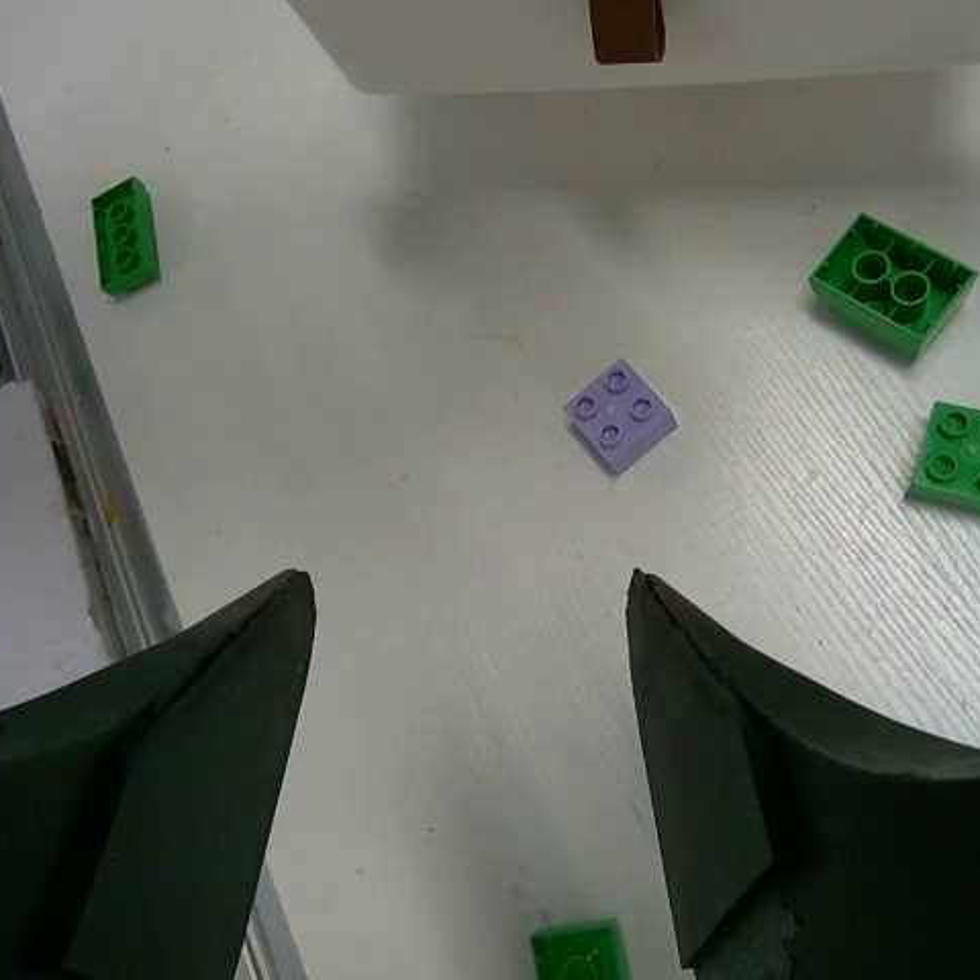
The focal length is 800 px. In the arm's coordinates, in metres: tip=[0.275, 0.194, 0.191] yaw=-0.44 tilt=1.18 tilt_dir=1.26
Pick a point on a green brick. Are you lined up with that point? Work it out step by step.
Green brick: at (895, 286)
Going straight down, the gripper lands at: (629, 661)
Error right in the image ≈ 0.107 m
Error up in the image ≈ 0.131 m
Image right, in the arm's axes = (cos(yaw), sin(yaw)) = (cos(-0.44), sin(-0.44)) = (0.905, -0.426)
Image up, in the arm's axes = (-sin(yaw), cos(yaw)) = (0.426, 0.905)
Move = error right × image right + error up × image up = 0.107 × (0.905, -0.426) + 0.131 × (0.426, 0.905) = (0.153, 0.073) m
Target = tip + move = (0.275, 0.194) + (0.153, 0.073) = (0.428, 0.267) m
Length of the move = √(0.153² + 0.073²) = 0.170 m
Lined up (within 0.02 m)? 0.170 ≥ 0.02, so no
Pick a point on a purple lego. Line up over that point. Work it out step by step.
Purple lego: at (617, 413)
Going straight down, the gripper lands at: (629, 661)
Error right in the image ≈ 0.002 m
Error up in the image ≈ 0.094 m
Image right, in the arm's axes = (cos(yaw), sin(yaw)) = (cos(-0.44), sin(-0.44)) = (0.905, -0.426)
Image up, in the arm's axes = (-sin(yaw), cos(yaw)) = (0.426, 0.905)
Move = error right × image right + error up × image up = 0.002 × (0.905, -0.426) + 0.094 × (0.426, 0.905) = (0.042, 0.084) m
Target = tip + move = (0.275, 0.194) + (0.042, 0.084) = (0.317, 0.278) m
Length of the move = √(0.042² + 0.084²) = 0.094 m
Lined up already (within 0.02 m)? 0.094 ≥ 0.02, so no
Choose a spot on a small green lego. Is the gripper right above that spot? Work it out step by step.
Small green lego: at (123, 209)
Going straight down, the gripper lands at: (629, 661)
Error right in the image ≈ -0.280 m
Error up in the image ≈ 0.259 m
Image right, in the arm's axes = (cos(yaw), sin(yaw)) = (cos(-0.44), sin(-0.44)) = (0.905, -0.426)
Image up, in the arm's axes = (-sin(yaw), cos(yaw)) = (0.426, 0.905)
Move = error right × image right + error up × image up = -0.280 × (0.905, -0.426) + 0.259 × (0.426, 0.905) = (-0.143, 0.354) m
Target = tip + move = (0.275, 0.194) + (-0.143, 0.354) = (0.132, 0.548) m
Length of the move = √((-0.143)² + 0.354²) = 0.382 m
Lined up (within 0.02 m)? 0.382 ≥ 0.02, so no
